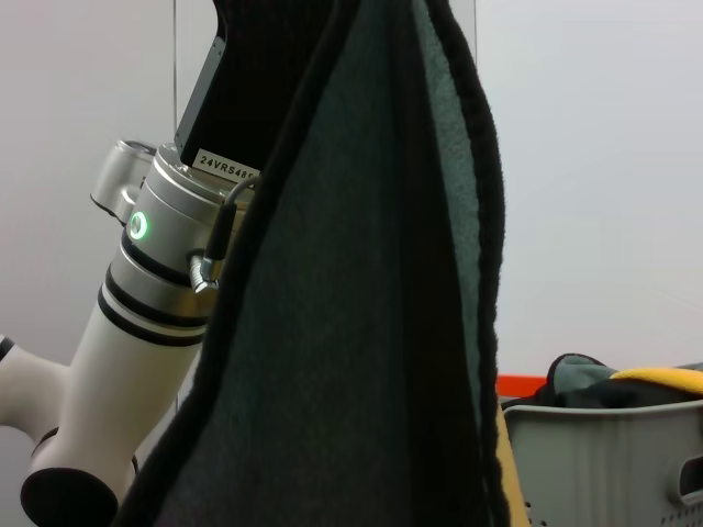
**Guess how far the spot at [75, 197] is from the lens.
[A] 102.8 cm
[B] 157.4 cm
[C] 67.2 cm**
C

**distance from camera to the spot at [629, 491]?
[A] 41.8 cm
[B] 21.8 cm
[C] 80.0 cm
[D] 153.1 cm**
A

**What's the camera's distance to the spot at [517, 298]?
[A] 84.0 cm
[B] 39.8 cm
[C] 374.6 cm
[D] 177.4 cm**
A

**i need the depth for the storage box at [593, 462]
[A] 59.8 cm
[B] 41.6 cm
[C] 20.1 cm
[D] 28.9 cm**
B

**Give me the depth of the spot at [29, 265].
[A] 16.9 cm
[B] 64.7 cm
[C] 33.1 cm
[D] 126.7 cm**
B

**Give me the depth of the spot at [612, 348].
[A] 71.1 cm
[B] 106.3 cm
[C] 31.9 cm
[D] 47.6 cm**
A

**What is the Euclidean distance between the storage box at [593, 462] and the spot at [29, 265]?
[A] 53.2 cm
[B] 13.6 cm
[C] 26.9 cm
[D] 105.0 cm**
A

**Work out how far the spot at [75, 197] is from the spot at [41, 35].
[A] 10.1 cm
[B] 16.5 cm**
B

